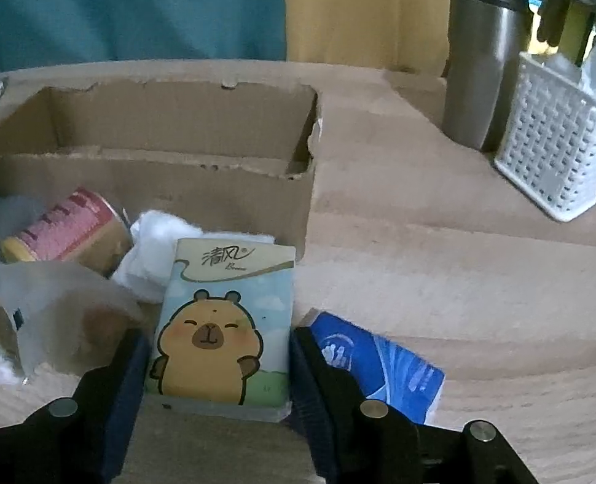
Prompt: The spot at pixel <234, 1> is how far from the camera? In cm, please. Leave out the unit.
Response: 46

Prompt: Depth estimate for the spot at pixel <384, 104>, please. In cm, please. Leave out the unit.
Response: 42

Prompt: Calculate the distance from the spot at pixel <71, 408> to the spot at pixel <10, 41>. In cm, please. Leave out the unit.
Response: 73

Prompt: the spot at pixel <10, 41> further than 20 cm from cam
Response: Yes.

